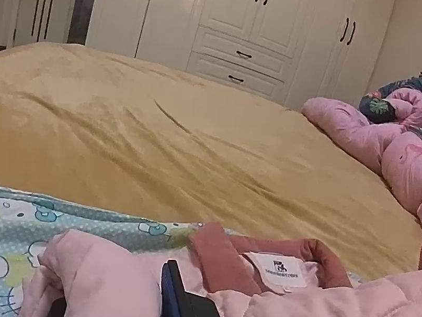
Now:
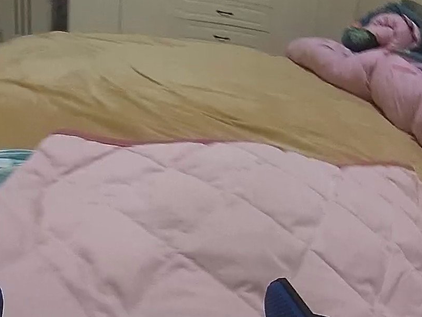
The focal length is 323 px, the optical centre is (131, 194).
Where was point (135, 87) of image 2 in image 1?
[163, 131]
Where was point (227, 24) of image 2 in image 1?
[245, 66]
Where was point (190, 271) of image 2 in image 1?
out of view
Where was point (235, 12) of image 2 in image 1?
[254, 55]
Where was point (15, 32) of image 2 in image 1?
[31, 34]
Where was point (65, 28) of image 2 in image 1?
[84, 41]
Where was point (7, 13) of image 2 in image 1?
[26, 12]
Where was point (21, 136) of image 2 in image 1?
[45, 177]
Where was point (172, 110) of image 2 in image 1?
[203, 168]
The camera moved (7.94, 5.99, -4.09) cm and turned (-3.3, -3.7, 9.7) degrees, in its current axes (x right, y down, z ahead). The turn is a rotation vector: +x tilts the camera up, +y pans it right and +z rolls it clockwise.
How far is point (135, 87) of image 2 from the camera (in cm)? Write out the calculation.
In image 1: (163, 131)
Lens distortion: too large to triangulate
Estimated depth ~ 74.5 cm
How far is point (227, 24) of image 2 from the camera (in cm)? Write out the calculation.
In image 1: (245, 66)
Lens distortion: too large to triangulate
Estimated depth ~ 215.5 cm
